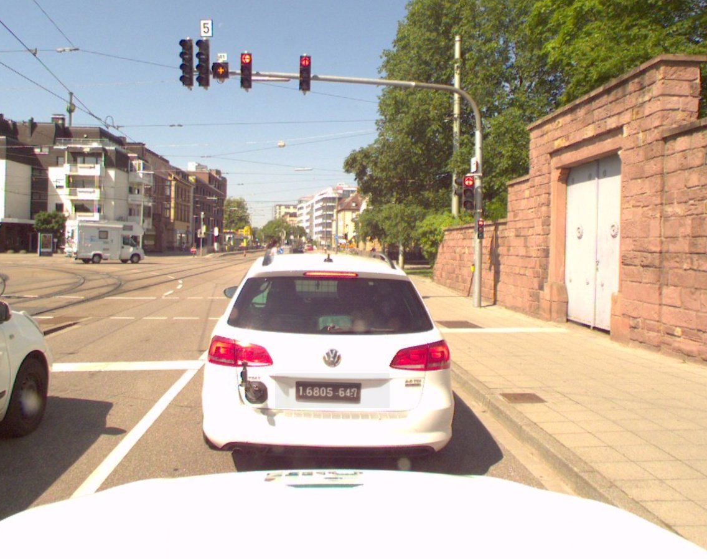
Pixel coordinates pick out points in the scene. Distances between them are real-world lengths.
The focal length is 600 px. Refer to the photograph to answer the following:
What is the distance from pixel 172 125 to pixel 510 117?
37.5 ft

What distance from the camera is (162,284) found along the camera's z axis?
73.7 ft

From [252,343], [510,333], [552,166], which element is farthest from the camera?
[552,166]

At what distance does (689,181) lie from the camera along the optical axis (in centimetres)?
764

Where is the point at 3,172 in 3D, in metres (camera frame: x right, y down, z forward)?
(-37.90, -11.32, 61.61)

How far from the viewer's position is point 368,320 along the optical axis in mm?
3918

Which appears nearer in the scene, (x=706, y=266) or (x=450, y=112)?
(x=706, y=266)

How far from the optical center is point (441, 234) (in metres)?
21.6

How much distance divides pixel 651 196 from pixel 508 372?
11.3ft

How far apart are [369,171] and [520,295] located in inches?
661

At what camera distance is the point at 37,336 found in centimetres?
485

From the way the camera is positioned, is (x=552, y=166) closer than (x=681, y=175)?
No

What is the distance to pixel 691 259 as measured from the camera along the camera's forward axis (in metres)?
7.69

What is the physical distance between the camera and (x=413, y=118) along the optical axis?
23.3m

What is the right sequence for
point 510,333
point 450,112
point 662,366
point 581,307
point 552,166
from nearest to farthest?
point 662,366 → point 510,333 → point 581,307 → point 552,166 → point 450,112

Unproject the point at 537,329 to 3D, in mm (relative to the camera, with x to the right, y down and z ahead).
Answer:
(3082, 824, 10658)

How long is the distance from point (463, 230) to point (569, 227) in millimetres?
7097

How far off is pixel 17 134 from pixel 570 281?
73025 millimetres

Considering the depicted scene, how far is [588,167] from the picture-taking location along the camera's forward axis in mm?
10948

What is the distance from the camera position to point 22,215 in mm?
66089

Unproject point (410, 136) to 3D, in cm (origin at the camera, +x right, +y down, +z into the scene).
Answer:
(222, -575, 2448)

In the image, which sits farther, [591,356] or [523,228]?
[523,228]

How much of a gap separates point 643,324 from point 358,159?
807 inches
